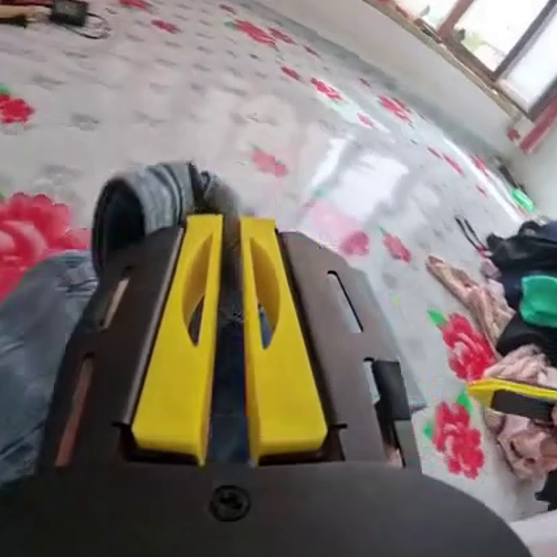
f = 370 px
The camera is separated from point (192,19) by 1.28 m.
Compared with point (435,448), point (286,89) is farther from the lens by 0.66 m.
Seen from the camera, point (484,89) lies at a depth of 2.38 m.
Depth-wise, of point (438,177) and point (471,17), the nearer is point (438,177).
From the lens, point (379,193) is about 1.12 m away.
